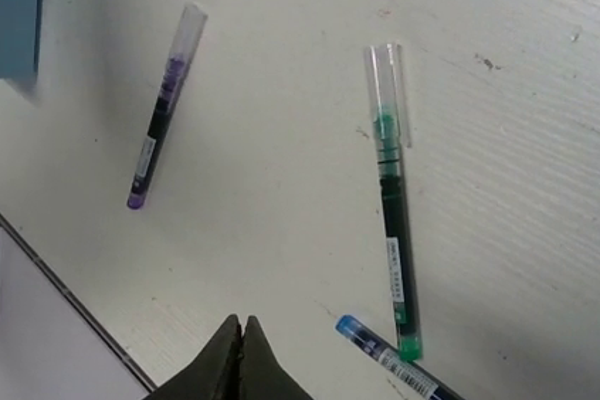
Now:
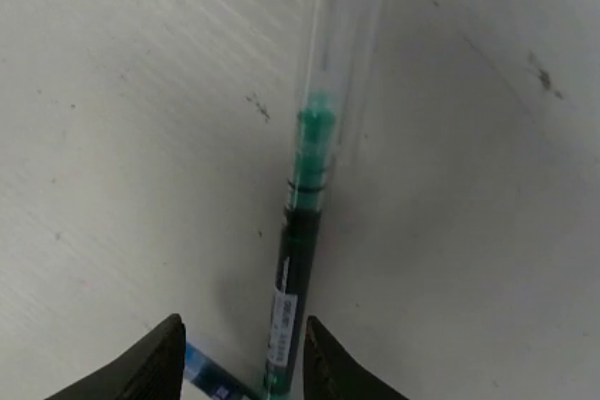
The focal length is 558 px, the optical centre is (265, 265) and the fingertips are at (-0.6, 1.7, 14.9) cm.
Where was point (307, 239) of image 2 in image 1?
[395, 194]
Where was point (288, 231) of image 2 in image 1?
[382, 193]
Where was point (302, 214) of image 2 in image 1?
[388, 179]
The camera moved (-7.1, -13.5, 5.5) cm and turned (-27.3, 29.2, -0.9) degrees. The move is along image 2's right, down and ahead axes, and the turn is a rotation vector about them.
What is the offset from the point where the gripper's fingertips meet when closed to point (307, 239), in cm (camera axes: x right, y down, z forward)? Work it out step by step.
In image 1: (395, 194)
Lens distortion: small
Without the rotation = (395, 194) rotated by (27.3, -29.2, 0.9) degrees = (98, -129)
Shift in y = -129 − 239 = -368 px
Pixels from centre = -129 − 265 = -394 px
Depth = (focal length × move down − pixels from centre × move ahead) ÷ shift = (558 × (-13.5) − (-394) × 5.5) ÷ (-368) = (-7533 − (-2167)) ÷ (-368) = -5366 ÷ (-368) = 14.6 cm
Right of the camera = (x − centre x) × depth ÷ focal length = (307 − 265) × 14.6 ÷ 558 = 1.1 cm
Down from the camera = (y − centre y) × depth ÷ focal length = (239 − 265) × 14.6 ÷ 558 = -0.7 cm
From the fingertips = (right, down, depth) − fingertips = (1.1, -0.7, 14.6) − (-0.6, 1.7, 14.9) = (1.7, -2.4, -0.3) cm
Would the fingertips close on that exact spot? no
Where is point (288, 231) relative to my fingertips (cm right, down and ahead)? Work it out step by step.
In image 1: (382, 193)
Lens distortion: small
Without the rotation = (382, 193) rotated by (27.3, -29.2, 0.9) degrees = (82, -134)
Shift in y = -134 − 231 = -365 px
Pixels from centre = -134 − 265 = -399 px
Depth = (focal length × move down − pixels from centre × move ahead) ÷ shift = (558 × (-13.5) − (-399) × 5.5) ÷ (-365) = (-7533 − (-2194.5)) ÷ (-365) = -5338.5 ÷ (-365) = 14.6 cm
Right of the camera = (x − centre x) × depth ÷ focal length = (288 − 265) × 14.6 ÷ 558 = 0.6 cm
Down from the camera = (y − centre y) × depth ÷ focal length = (231 − 265) × 14.6 ÷ 558 = -0.9 cm
From the fingertips = (right, down, depth) − fingertips = (0.6, -0.9, 14.6) − (-0.6, 1.7, 14.9) = (1.2, -2.6, -0.3) cm
Would the fingertips close on that exact spot? no
